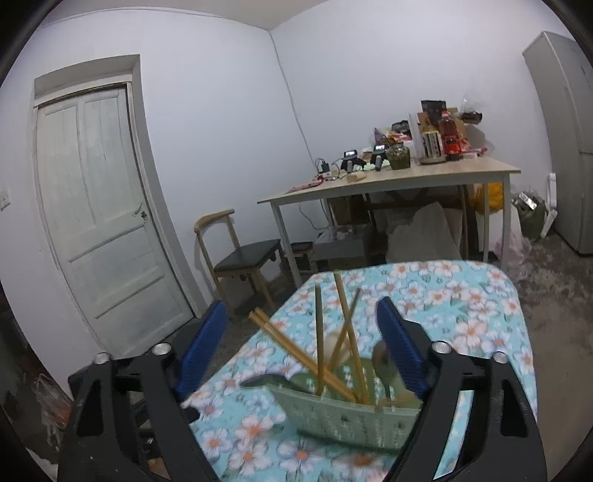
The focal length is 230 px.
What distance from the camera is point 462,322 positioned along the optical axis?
0.334 metres

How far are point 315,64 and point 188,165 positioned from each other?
171.3 cm

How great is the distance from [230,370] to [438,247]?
1291mm

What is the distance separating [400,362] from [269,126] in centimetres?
221.6

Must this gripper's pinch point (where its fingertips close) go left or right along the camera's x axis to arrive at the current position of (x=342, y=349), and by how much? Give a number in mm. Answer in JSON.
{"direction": "right", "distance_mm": 41}

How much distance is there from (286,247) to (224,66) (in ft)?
5.597

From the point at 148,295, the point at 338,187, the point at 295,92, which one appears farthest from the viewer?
the point at 295,92

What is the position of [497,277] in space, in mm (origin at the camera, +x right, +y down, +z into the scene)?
(471, 81, 401)

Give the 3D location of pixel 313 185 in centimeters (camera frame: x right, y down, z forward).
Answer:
(5.3, -30.9, 117.6)

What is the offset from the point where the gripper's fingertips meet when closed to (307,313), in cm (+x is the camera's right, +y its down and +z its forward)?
(0.9, 13.1, 40.8)

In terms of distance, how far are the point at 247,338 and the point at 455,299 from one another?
3.797 ft

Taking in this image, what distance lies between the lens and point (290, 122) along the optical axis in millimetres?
2173

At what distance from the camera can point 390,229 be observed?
1.287 m

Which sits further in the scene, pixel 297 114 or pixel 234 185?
pixel 297 114

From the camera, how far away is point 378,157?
1171 mm

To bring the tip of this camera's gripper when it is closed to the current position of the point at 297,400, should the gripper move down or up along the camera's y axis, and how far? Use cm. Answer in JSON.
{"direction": "down", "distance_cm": 12.3}

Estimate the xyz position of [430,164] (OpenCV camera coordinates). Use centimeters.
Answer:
(65.1, -40.4, 98.5)

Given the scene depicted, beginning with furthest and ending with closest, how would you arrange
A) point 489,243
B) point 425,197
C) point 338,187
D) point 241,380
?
1. point 425,197
2. point 489,243
3. point 338,187
4. point 241,380

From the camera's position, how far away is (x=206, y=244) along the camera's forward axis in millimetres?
1439

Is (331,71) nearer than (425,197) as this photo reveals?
No

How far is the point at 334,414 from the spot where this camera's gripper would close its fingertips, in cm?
14.3

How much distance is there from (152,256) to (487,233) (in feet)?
7.157

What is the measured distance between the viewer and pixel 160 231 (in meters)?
1.365

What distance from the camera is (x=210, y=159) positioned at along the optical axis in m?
1.447

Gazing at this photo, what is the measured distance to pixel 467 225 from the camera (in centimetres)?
130.1

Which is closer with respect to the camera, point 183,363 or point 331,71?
point 183,363

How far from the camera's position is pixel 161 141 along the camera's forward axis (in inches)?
45.01
